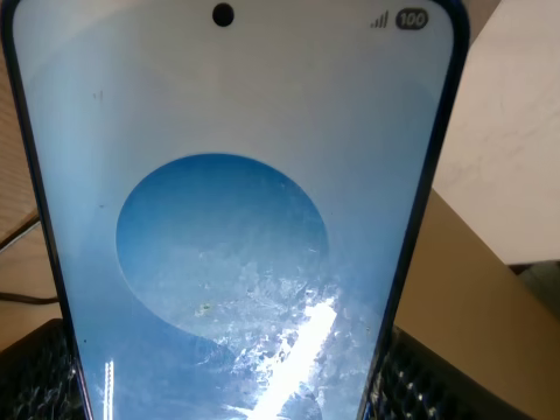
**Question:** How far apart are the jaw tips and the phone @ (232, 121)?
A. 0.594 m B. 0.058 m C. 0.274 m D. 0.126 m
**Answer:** B

